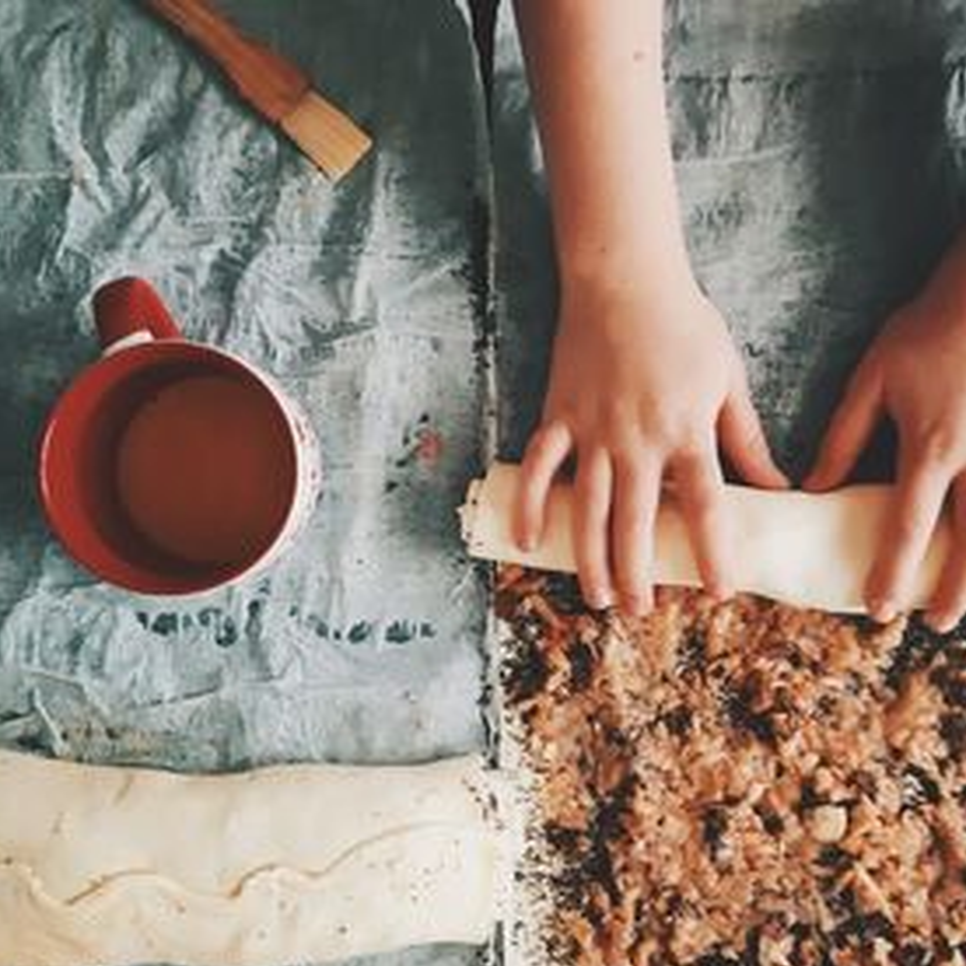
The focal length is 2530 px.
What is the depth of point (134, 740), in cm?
113.6
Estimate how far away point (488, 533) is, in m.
1.113
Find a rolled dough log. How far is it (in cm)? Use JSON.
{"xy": [138, 862], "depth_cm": 107.9}
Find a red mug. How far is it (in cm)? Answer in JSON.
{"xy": [173, 456], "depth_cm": 108.2}
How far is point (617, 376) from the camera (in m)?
1.095
